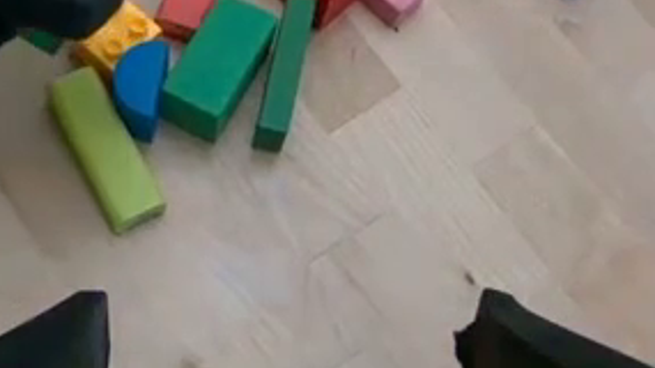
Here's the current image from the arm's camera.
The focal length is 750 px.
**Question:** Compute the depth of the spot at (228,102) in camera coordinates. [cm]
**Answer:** 32.6 cm

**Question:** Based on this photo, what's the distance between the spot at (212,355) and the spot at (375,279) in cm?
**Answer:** 8.1 cm

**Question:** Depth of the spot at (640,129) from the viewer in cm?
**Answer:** 39.8 cm

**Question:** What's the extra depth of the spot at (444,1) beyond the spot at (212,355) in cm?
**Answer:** 9.1 cm

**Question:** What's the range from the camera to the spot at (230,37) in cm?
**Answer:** 33.7 cm

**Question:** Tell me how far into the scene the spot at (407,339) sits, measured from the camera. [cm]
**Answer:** 33.4 cm

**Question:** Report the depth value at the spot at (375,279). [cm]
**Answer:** 34.1 cm

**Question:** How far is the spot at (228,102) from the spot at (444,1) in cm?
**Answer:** 14.3 cm

